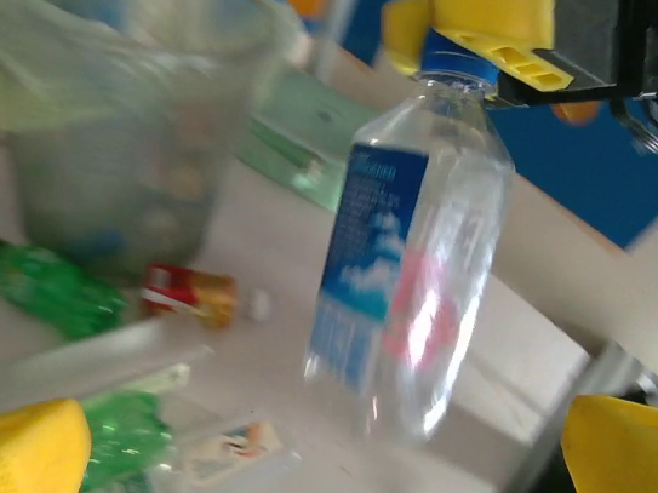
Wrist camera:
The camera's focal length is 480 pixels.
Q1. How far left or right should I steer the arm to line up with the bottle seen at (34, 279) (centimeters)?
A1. left by 26.2

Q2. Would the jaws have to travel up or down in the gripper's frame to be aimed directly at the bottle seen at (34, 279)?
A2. down

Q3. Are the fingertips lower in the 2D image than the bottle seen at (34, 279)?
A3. yes

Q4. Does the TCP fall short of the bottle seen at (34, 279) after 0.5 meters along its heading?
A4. no

